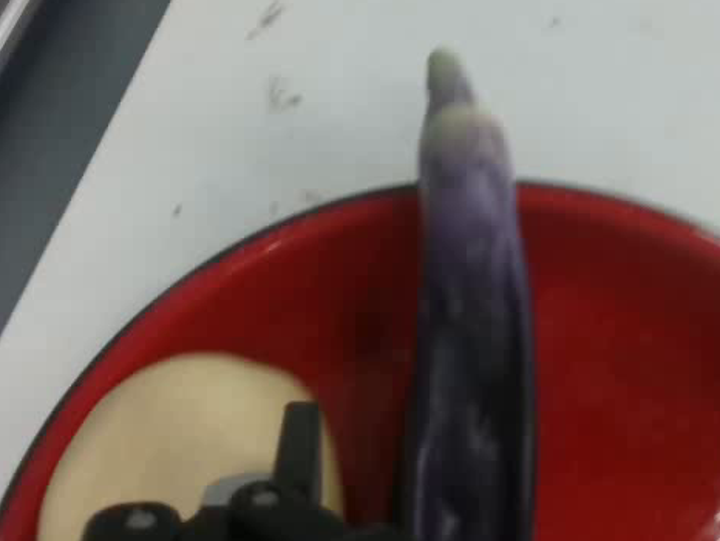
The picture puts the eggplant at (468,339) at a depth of 0.221 m.
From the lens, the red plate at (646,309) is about 0.256 m away.
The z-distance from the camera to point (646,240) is 0.246 m.
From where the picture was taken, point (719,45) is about 0.309 m away.
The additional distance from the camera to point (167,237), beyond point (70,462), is 0.094 m.
